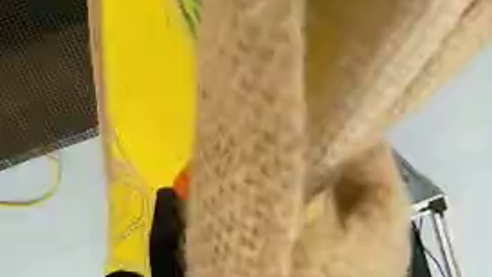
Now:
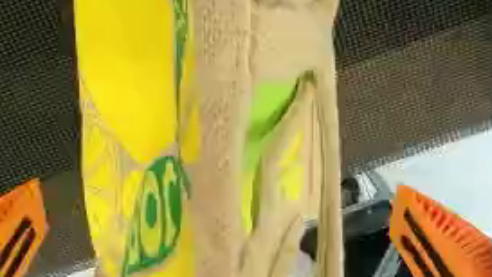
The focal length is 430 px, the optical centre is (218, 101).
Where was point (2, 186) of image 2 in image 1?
out of view
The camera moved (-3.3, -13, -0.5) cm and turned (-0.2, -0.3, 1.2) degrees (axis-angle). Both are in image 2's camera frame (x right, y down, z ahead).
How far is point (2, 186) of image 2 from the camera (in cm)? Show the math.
Same point in image 1: out of view, so can't triangulate
Depth by eye ≈ 42.8 cm
